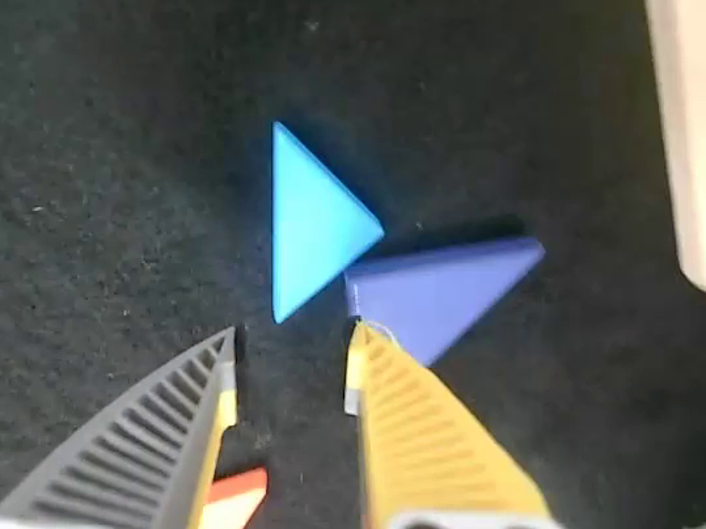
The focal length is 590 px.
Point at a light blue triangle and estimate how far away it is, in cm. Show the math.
Pixel: (313, 224)
Edge pixels: (273, 222), (379, 222)
Size in pixels = 379 − 273 = 106 px
Actual size ≈ 2.5 cm
Depth = focal length × actual size ÷ size in pixels = 590 × 2.5 ÷ 106 = 13.9 cm
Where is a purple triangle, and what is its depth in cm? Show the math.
Pixel: (444, 292)
Edge pixels: (440, 247), (456, 340)
Size in pixels = √((456 − 440)² + (340 − 247)²) = 94 px
Actual size ≈ 2.5 cm
Depth = focal length × actual size ÷ size in pixels = 590 × 2.5 ÷ 94 = 15.7 cm
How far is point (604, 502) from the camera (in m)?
0.21
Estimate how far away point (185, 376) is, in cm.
11.1
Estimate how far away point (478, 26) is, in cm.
12.3
